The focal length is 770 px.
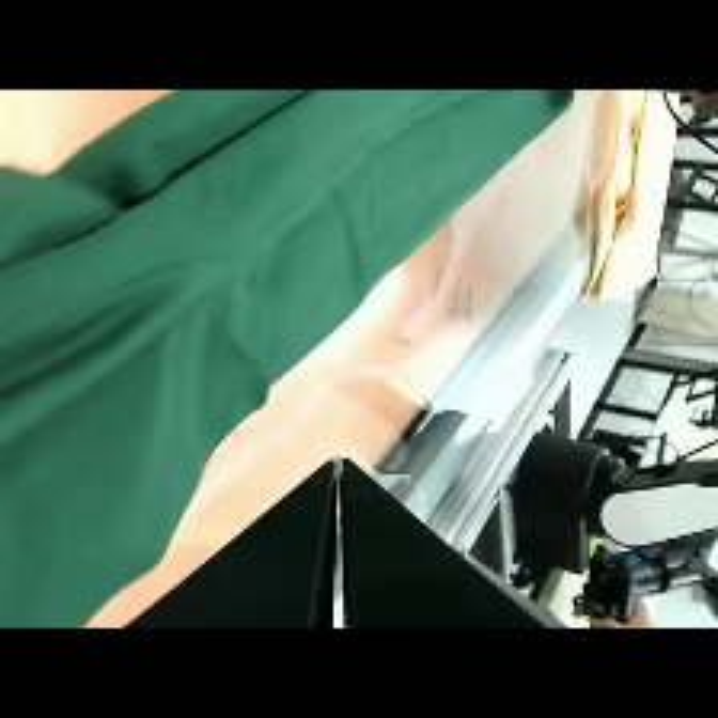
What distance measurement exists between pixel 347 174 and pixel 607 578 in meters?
0.517

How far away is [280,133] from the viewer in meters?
0.378

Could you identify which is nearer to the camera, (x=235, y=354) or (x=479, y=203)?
(x=235, y=354)

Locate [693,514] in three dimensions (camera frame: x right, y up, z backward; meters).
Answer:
(0.332, -0.132, -0.711)

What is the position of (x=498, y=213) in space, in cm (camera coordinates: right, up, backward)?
(14.6, 14.2, -68.8)

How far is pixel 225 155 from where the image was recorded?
0.351 m

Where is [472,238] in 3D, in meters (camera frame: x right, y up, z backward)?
(0.117, 0.112, -0.652)

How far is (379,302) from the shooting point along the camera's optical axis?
1.757 feet

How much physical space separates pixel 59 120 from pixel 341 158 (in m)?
0.178

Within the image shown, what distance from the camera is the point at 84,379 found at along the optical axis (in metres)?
0.310

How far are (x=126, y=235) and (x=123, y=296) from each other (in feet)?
0.081

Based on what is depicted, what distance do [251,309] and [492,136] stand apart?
0.300 metres

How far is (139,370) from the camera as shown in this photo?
1.092 feet

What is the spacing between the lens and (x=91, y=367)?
311mm

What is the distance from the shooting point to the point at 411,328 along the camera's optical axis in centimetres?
58.9

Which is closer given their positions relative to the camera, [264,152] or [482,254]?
[264,152]

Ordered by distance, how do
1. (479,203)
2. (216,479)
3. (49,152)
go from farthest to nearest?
(479,203)
(216,479)
(49,152)

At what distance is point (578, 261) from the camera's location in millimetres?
901

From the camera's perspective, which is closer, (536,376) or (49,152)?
(49,152)

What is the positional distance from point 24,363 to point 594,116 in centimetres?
75.2

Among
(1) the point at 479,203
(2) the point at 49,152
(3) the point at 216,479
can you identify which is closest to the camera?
(2) the point at 49,152

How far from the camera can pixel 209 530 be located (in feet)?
1.394

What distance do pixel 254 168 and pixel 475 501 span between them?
17.84 inches
